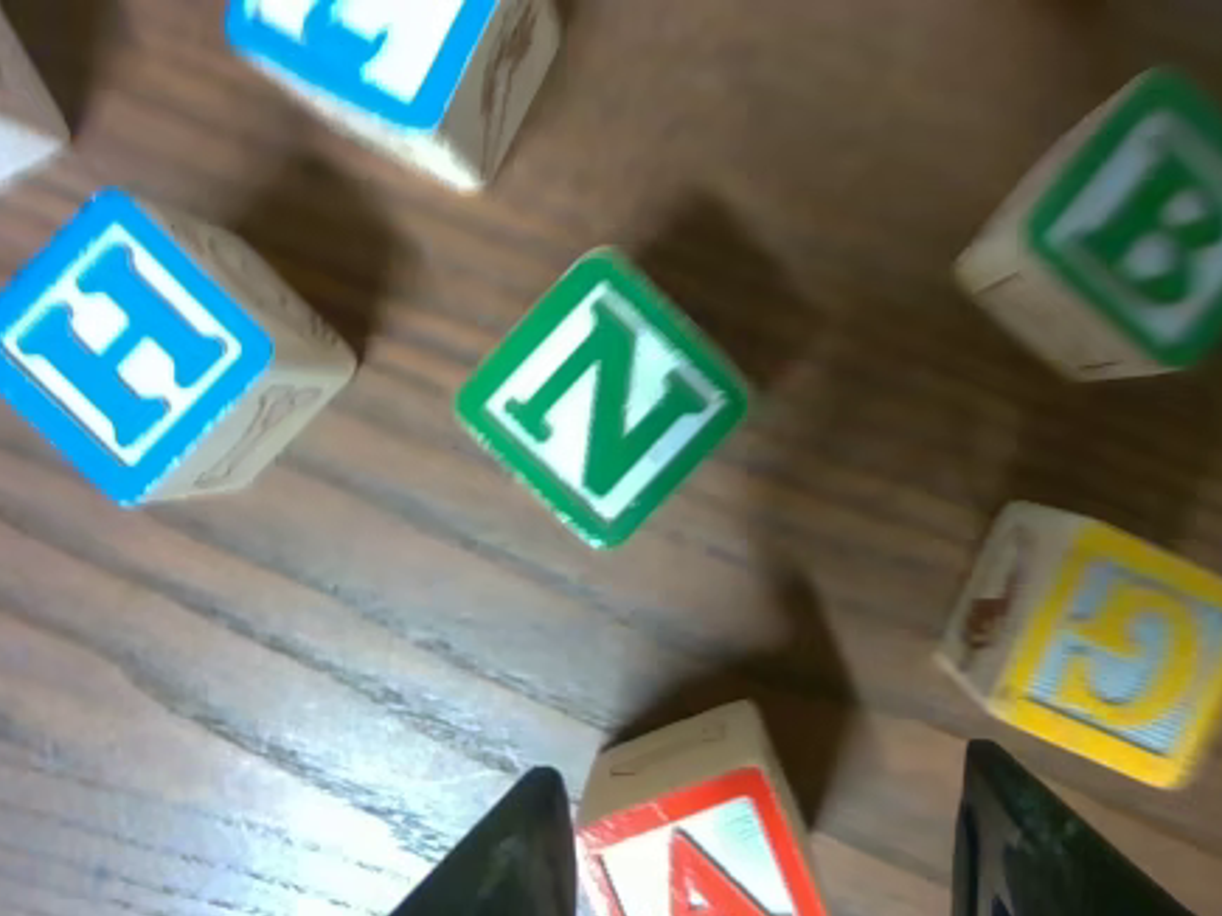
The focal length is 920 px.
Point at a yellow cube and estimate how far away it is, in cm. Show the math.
Position in the image: (1099, 644)
Endpoints: (1053, 743), (1144, 544)
Size in the image = √((1144 - 1053)² + (743 - 544)²) = 219 px
Physical size ≈ 3.0 cm
Distance from the camera = focal length × physical size / size in the image = 920 × 3.0 / 219 = 12.6 cm
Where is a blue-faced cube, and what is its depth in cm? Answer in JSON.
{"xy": [419, 71], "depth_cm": 11.5}
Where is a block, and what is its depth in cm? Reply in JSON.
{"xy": [150, 347], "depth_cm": 11.7}
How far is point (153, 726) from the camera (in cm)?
15.1
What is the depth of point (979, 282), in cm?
14.4
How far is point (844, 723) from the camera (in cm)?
15.6
